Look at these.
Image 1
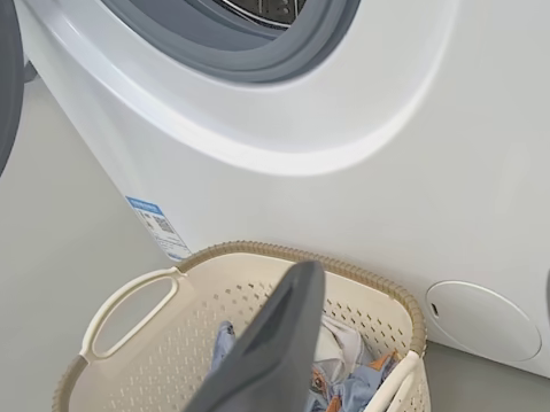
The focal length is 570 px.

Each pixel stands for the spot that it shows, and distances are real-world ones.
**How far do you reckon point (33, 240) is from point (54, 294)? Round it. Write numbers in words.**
Nineteen centimetres

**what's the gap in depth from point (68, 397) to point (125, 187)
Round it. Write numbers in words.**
Twenty-three centimetres

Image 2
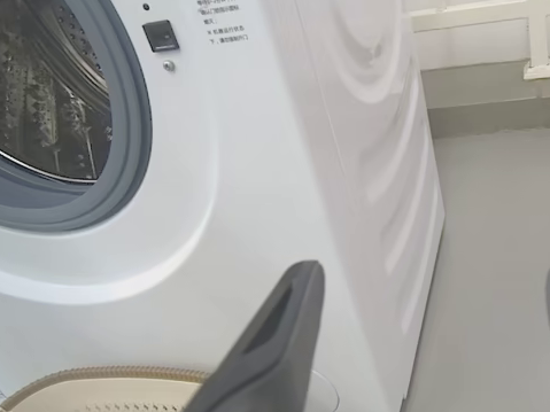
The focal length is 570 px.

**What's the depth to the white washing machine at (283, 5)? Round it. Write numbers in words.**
Forty-two centimetres

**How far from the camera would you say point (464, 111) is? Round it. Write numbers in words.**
One hundred twenty-one centimetres

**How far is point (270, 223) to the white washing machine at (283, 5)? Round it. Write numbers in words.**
Eighteen centimetres

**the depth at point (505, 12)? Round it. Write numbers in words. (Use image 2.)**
One hundred eighteen centimetres

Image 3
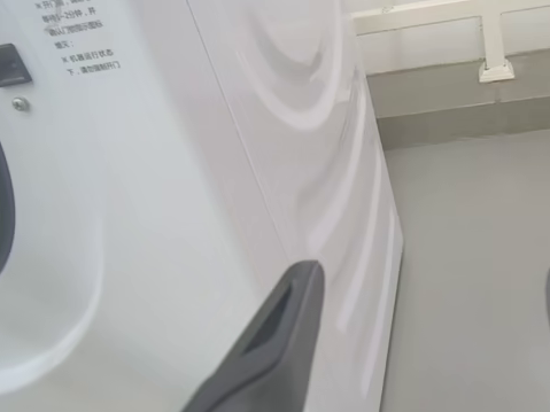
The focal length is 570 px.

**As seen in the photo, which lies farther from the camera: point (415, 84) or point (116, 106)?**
Point (415, 84)

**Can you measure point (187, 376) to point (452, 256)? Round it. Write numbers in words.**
Fifty centimetres

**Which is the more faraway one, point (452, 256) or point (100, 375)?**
Point (452, 256)

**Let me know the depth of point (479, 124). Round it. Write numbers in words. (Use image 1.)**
Thirty-four centimetres

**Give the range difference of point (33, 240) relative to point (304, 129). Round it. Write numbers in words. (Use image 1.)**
Fifty-nine centimetres

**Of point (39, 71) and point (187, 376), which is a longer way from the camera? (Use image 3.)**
Point (187, 376)

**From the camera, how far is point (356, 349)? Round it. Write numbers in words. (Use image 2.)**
Fifty-six centimetres

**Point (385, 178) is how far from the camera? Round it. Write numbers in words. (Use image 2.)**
Sixty-three centimetres

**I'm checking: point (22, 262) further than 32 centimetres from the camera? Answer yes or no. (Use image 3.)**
Yes

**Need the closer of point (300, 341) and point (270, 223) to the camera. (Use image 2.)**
Point (300, 341)

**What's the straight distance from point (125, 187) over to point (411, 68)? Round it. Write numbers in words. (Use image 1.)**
Forty-eight centimetres

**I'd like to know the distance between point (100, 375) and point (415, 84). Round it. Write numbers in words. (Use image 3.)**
Ninety-eight centimetres

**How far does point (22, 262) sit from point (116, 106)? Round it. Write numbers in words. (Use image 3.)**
Eighteen centimetres

